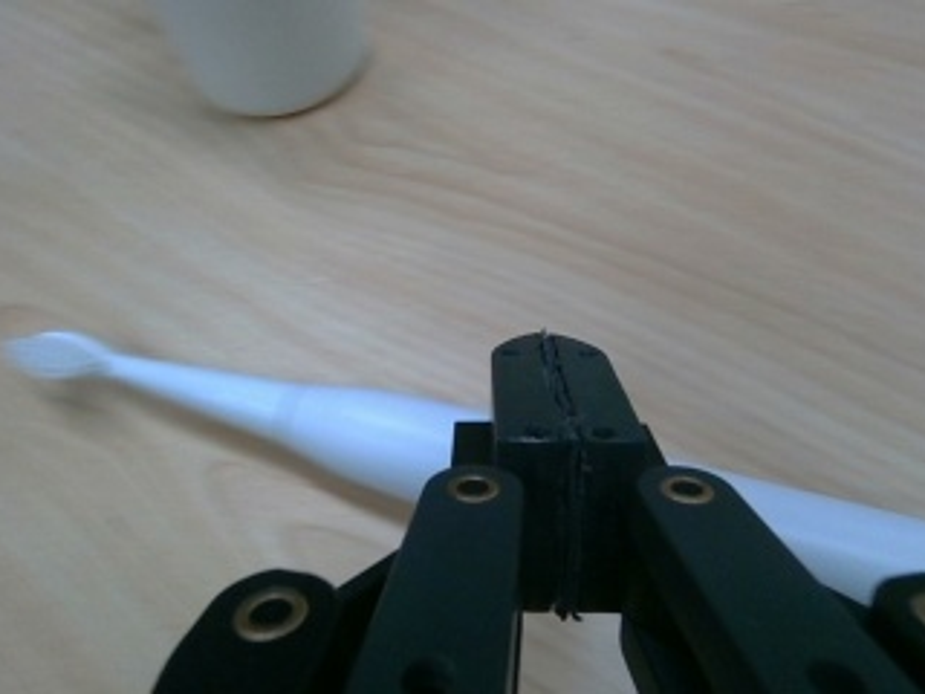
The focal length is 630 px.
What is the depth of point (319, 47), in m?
0.224
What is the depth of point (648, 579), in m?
0.070
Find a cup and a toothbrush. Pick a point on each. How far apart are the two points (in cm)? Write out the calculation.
Cup: pixel (273, 50), depth ≈ 21.6 cm
Toothbrush: pixel (374, 435), depth ≈ 14.7 cm
Difference in the image plane ≈ 13.2 cm
Depth difference = 21.6 - 14.7 = 6.9 cm
Total distance = √(difference in the image plane² + depth difference²) = √(13.2² + 6.9²) = 14.9 cm
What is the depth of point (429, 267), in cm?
19.5
